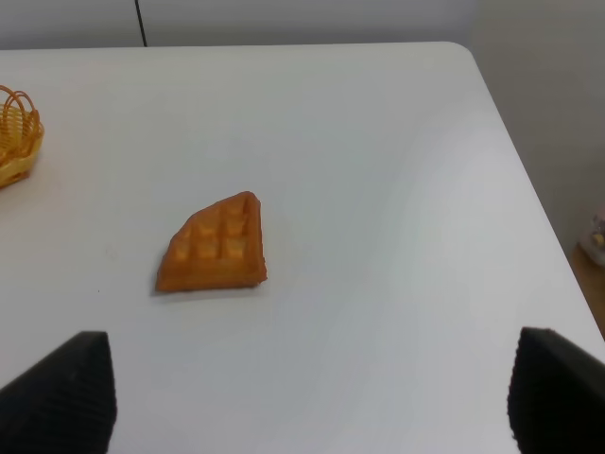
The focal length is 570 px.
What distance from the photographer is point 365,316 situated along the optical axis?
40.8 cm

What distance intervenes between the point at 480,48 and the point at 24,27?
0.596 meters

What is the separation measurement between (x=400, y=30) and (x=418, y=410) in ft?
1.667

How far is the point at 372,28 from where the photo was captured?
2.324 ft

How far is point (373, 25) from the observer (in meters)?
0.705

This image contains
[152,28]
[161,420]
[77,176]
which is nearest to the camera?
[161,420]

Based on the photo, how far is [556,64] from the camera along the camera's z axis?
0.849 meters

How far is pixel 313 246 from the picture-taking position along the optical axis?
453mm

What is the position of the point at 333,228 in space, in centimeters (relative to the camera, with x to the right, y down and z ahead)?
(2.7, -0.2, 46.6)

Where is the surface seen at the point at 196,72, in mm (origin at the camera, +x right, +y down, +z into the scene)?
(-113, -172, 621)

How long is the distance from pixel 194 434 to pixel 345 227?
0.201 meters

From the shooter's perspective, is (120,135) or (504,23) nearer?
(120,135)

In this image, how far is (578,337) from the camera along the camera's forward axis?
0.397 metres

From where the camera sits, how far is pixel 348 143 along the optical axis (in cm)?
54.1

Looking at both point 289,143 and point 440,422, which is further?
point 289,143

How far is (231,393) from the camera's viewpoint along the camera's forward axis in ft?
1.201

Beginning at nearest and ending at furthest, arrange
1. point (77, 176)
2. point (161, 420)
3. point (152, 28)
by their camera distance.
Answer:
point (161, 420) → point (77, 176) → point (152, 28)

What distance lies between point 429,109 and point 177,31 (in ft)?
1.059

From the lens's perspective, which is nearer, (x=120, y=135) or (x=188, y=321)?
(x=188, y=321)

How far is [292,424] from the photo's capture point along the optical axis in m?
0.353

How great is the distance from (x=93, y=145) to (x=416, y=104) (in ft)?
1.043

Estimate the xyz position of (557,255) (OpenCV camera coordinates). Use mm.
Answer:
(200, 20, 448)

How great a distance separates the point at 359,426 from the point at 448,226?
0.190m
